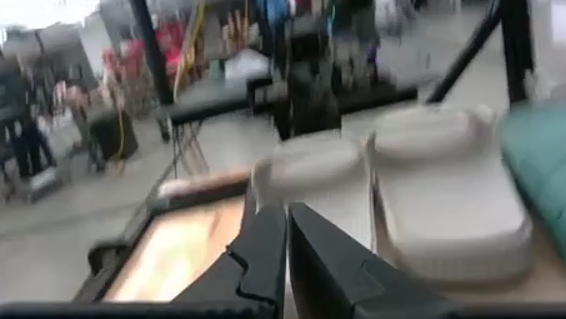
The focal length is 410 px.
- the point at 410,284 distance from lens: 6.6 cm
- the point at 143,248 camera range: 73.4 cm
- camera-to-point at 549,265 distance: 27.6 cm
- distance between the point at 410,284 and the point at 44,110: 541.9 cm
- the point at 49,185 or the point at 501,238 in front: The point at 501,238
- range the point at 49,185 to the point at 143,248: 449.0 cm
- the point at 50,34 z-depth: 448.5 cm
